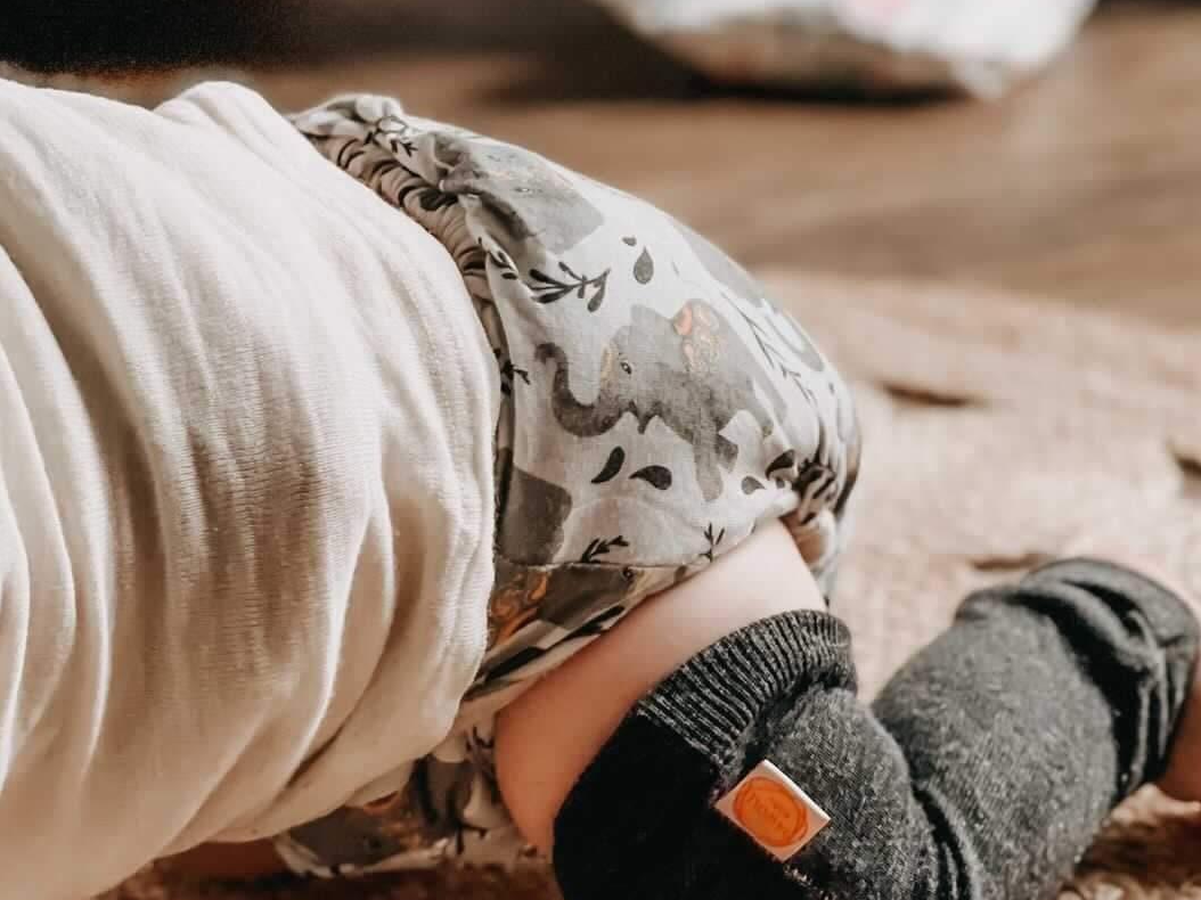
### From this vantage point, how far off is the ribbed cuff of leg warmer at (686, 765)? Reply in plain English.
The depth of the ribbed cuff of leg warmer at (686, 765) is 80.3cm.

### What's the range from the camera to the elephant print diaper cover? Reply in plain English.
From where the picture was taken, the elephant print diaper cover is about 80.0cm away.

